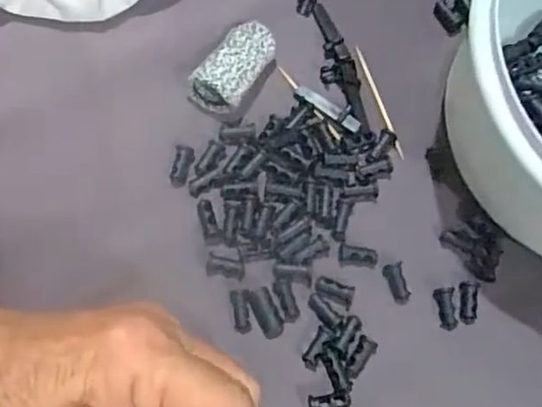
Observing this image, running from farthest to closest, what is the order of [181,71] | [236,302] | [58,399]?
[181,71]
[236,302]
[58,399]

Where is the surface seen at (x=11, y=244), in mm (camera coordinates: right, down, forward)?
(-110, 17, 252)

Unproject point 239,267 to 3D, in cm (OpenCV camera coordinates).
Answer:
(-1.4, 2.8, 25.7)

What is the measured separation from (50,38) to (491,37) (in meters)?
0.201

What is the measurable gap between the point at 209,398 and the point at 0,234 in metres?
0.124

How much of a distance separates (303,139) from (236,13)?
0.076 m

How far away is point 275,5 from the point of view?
0.977 ft

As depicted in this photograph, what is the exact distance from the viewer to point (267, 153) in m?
0.269

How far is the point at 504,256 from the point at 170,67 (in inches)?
6.92

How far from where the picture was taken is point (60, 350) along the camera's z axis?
0.613 ft

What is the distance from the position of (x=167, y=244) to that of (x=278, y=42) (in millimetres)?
113

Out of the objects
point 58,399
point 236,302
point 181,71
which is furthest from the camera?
point 181,71

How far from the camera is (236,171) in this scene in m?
0.266

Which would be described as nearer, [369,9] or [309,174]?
[309,174]

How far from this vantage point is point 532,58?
0.288 m

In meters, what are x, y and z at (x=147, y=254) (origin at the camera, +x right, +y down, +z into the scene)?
(-0.054, 0.022, 0.257)

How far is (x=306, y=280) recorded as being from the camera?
25.6cm

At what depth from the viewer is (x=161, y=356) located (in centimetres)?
18.7

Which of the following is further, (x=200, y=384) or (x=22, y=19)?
(x=22, y=19)

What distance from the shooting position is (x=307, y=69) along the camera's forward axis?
0.944 feet

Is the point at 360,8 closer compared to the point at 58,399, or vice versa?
the point at 58,399

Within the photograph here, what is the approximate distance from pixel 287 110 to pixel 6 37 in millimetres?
140

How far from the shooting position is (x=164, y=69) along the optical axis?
11.08 inches
